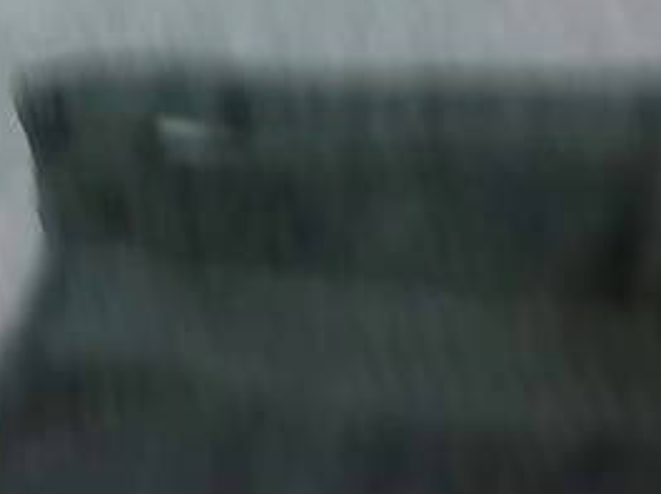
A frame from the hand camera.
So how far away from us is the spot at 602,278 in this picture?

about 27.3 centimetres

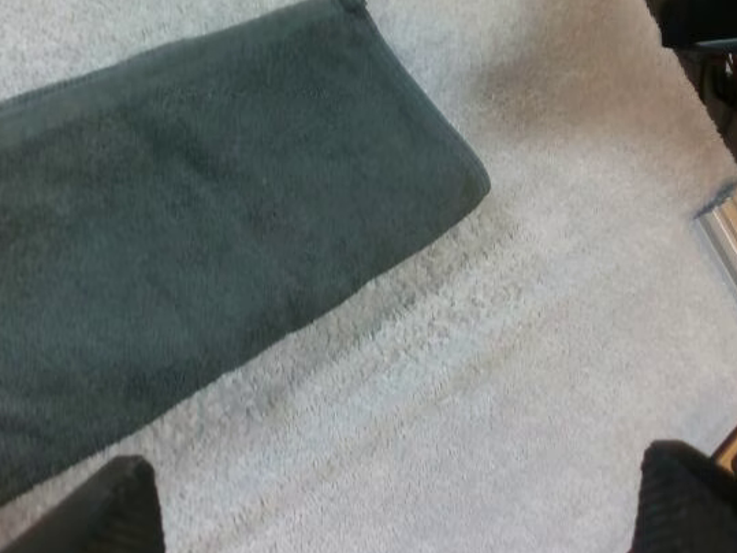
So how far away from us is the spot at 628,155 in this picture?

about 51.9 centimetres

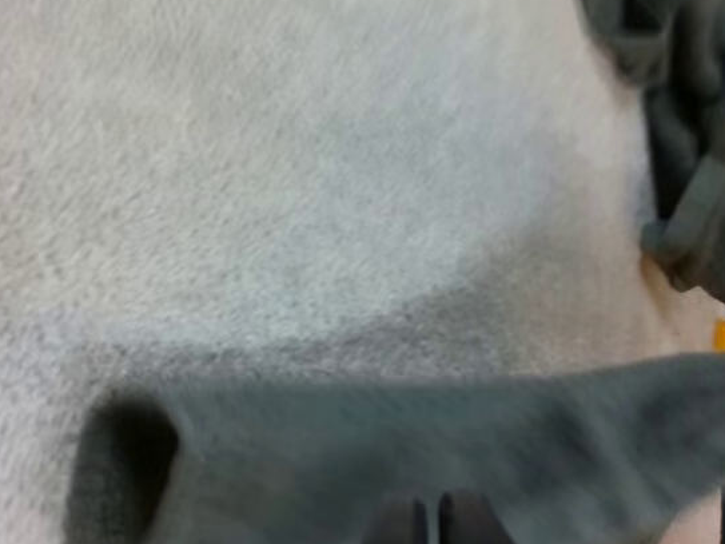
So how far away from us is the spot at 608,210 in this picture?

about 39.5 centimetres

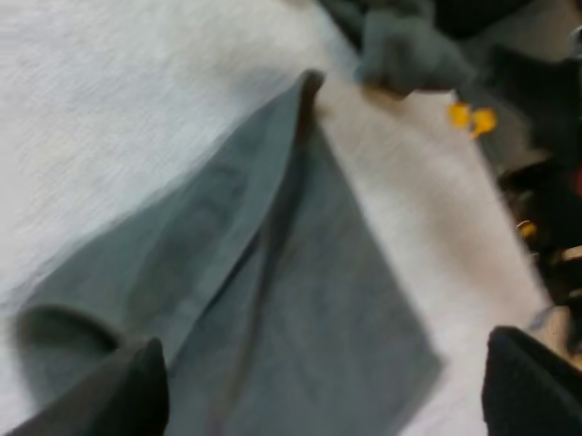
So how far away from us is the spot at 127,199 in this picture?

about 28.5 centimetres

